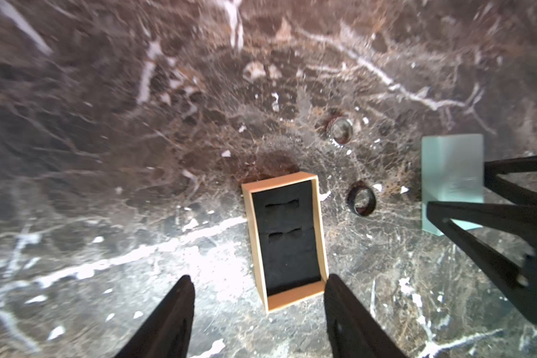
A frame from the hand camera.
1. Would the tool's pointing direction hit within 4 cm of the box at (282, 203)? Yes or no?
yes
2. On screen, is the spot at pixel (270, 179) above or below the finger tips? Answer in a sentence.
In the camera image, the spot at pixel (270, 179) is above the finger tips.
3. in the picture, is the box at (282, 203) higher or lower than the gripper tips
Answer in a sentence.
The box at (282, 203) is higher in the picture.
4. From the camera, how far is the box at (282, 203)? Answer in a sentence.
As far as I can tell, the box at (282, 203) is 15.7 cm from the camera.
